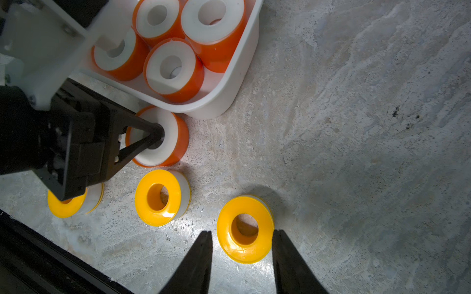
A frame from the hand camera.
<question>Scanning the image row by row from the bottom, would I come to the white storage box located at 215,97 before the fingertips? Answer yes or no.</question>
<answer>No.</answer>
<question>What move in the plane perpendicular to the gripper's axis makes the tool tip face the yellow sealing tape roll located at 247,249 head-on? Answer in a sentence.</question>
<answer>It needs 0.8 cm right and 6.5 cm down.</answer>
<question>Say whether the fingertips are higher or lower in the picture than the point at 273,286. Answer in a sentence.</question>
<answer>In the picture, the fingertips appear higher than the point at 273,286.</answer>
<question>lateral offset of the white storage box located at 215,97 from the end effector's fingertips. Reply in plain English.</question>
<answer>Roughly 2.1 cm left for the white storage box located at 215,97.</answer>
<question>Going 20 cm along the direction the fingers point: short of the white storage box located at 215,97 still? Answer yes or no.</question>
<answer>No.</answer>
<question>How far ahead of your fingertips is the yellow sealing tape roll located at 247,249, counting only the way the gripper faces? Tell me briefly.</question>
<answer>Approx. 3.7 cm.</answer>
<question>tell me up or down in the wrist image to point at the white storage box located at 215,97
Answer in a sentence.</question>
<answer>Head up to aim at the white storage box located at 215,97.</answer>
